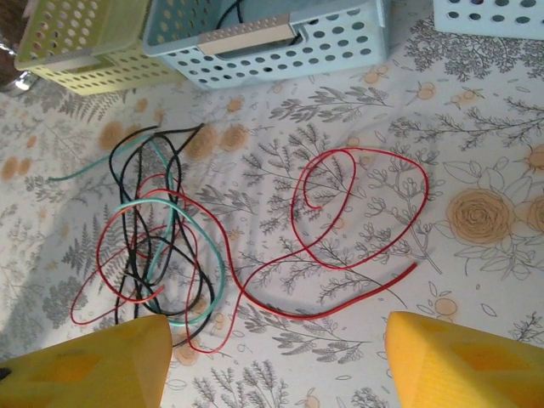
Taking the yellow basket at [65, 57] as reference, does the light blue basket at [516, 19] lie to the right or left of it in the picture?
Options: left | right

right

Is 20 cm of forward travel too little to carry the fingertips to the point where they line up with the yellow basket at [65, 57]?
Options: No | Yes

Yes

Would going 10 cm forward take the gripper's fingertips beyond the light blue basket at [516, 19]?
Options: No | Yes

No

